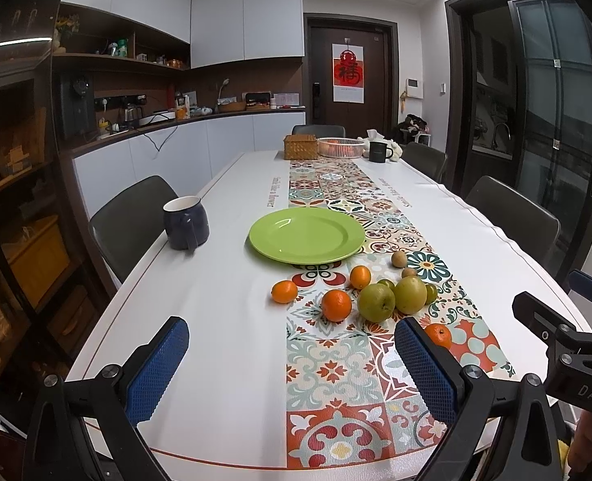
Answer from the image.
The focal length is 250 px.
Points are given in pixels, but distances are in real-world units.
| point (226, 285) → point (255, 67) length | 2.4m. |
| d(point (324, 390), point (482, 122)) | 3.2m. |
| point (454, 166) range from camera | 1.8m. |
